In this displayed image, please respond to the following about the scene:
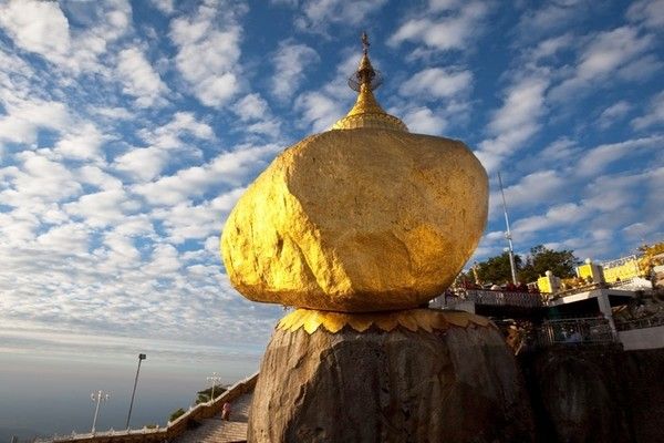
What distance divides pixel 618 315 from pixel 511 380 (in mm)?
10535

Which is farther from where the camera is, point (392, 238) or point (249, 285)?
point (249, 285)

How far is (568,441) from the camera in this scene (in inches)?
446

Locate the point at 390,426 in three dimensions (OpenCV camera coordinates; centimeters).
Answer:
(126, 444, 997)

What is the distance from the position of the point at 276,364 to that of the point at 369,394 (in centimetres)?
260

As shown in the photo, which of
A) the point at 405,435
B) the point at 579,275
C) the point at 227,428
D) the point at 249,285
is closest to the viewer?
the point at 405,435

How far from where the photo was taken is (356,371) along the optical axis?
33.8 feet

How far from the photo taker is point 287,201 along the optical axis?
421 inches

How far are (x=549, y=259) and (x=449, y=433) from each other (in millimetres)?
36045

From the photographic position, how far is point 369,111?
16.2 m

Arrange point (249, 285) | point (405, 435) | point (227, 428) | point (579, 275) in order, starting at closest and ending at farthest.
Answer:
point (405, 435)
point (249, 285)
point (227, 428)
point (579, 275)

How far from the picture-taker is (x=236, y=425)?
67.3ft

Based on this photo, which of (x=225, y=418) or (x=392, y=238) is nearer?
(x=392, y=238)

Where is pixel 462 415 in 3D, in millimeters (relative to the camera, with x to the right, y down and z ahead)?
(2959, 4419, 10477)

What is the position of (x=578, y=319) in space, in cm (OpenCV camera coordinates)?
(838, 333, 1567)

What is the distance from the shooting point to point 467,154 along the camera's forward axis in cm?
1181

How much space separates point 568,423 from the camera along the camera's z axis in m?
11.5

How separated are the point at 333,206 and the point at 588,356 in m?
8.67

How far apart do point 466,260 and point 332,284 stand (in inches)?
143

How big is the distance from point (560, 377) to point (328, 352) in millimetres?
6287

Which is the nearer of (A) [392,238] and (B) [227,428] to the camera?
(A) [392,238]

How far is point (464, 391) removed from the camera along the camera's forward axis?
10617 millimetres

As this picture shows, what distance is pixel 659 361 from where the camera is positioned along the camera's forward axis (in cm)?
1318
